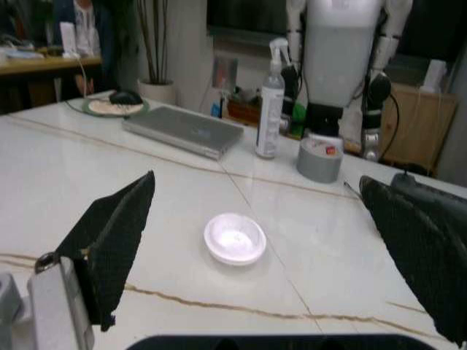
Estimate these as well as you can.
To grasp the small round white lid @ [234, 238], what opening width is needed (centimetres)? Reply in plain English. Around 9.2cm, I'd say.
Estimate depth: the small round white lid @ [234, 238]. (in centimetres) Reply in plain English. The small round white lid @ [234, 238] sits about 37.9cm away.
